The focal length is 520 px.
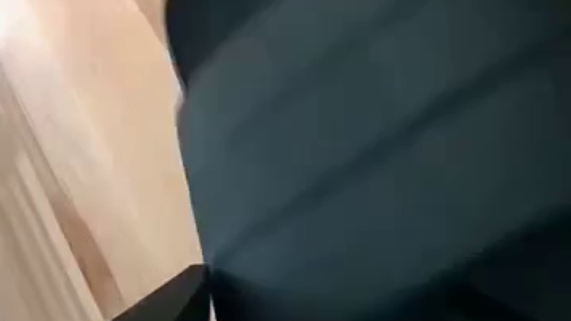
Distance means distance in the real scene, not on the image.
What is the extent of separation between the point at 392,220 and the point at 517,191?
19mm

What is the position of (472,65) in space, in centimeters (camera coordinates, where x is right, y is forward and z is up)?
(2.9, 8.2, 1.5)

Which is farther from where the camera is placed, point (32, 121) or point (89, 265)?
point (32, 121)

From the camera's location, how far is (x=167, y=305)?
8.0 cm

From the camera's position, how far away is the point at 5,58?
269mm

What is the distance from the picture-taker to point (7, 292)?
24.4 cm

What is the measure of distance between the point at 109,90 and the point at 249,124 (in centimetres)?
14.6

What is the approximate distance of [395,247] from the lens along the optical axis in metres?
0.08

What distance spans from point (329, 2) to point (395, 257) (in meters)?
0.05

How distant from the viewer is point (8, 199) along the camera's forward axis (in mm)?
253

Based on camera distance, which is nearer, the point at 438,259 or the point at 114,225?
the point at 438,259

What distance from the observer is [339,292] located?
0.08 meters

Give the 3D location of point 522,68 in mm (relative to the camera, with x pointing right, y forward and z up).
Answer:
(35, 80, 14)

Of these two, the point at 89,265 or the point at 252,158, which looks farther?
the point at 89,265

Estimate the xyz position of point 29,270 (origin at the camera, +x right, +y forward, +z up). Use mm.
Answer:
(-121, 238, -52)

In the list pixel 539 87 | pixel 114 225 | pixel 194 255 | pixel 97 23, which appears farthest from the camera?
pixel 97 23

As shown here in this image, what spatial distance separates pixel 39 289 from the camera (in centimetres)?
23.3

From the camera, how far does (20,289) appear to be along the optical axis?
9.42 inches

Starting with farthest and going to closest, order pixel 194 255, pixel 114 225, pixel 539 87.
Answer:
pixel 114 225 → pixel 194 255 → pixel 539 87

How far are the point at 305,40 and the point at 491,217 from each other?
4.6 centimetres

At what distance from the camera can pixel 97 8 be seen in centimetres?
23.8

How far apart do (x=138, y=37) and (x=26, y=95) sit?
0.256 ft

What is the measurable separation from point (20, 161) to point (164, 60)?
0.10 meters
